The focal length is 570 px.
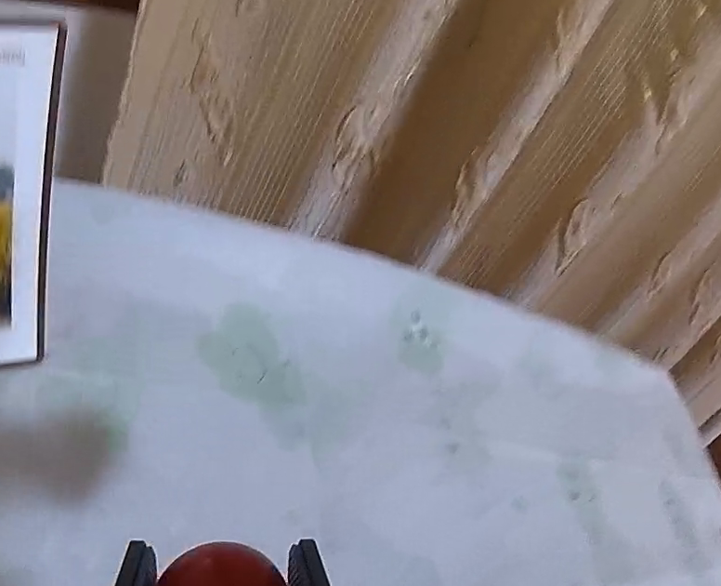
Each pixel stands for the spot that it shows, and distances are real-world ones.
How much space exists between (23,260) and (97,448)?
0.082 metres

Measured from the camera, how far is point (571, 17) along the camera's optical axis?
43.5 centimetres

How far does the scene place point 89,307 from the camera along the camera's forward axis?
0.835 ft

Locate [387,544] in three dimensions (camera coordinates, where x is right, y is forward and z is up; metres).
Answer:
(0.016, 0.238, -0.110)

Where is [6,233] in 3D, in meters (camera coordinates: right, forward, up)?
(-0.131, 0.186, 0.028)

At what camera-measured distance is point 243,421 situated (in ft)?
0.818

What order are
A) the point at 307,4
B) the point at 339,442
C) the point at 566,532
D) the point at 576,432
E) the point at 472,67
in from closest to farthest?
the point at 339,442
the point at 566,532
the point at 576,432
the point at 307,4
the point at 472,67

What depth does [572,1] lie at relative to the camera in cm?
42.9

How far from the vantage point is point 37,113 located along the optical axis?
176 mm

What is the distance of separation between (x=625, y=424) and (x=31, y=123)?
45.7cm

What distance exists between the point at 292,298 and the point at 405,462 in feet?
0.364

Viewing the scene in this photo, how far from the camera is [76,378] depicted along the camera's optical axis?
22.3 cm

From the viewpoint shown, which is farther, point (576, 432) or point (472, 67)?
point (472, 67)

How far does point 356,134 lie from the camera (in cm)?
47.6

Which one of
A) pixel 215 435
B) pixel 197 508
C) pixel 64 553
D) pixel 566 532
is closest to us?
pixel 64 553

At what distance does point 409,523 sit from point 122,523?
0.436 ft

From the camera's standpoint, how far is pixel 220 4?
451mm

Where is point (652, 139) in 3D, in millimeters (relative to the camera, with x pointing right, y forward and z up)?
(319, 544, 175)

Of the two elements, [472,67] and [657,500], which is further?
[472,67]

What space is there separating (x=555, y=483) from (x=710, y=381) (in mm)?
748

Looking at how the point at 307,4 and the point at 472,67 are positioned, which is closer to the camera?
the point at 307,4

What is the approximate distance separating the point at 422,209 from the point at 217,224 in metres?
0.323

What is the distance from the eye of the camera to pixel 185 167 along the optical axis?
0.549 m
